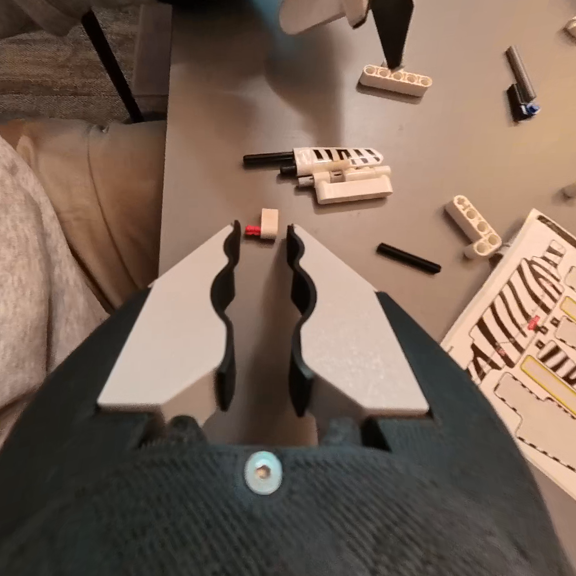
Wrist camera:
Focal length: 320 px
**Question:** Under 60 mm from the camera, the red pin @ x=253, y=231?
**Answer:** no

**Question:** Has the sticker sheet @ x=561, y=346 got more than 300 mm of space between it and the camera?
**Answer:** no

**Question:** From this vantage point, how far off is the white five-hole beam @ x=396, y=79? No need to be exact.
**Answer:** 172 mm, roughly.

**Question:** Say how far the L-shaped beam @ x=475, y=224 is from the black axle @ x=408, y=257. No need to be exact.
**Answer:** My estimate is 39 mm.

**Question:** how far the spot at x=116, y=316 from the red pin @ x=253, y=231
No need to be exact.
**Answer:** I get 83 mm.

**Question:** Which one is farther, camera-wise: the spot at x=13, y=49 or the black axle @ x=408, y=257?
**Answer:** Probably the spot at x=13, y=49.

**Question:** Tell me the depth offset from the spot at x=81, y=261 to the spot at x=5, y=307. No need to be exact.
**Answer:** Close to -85 mm.

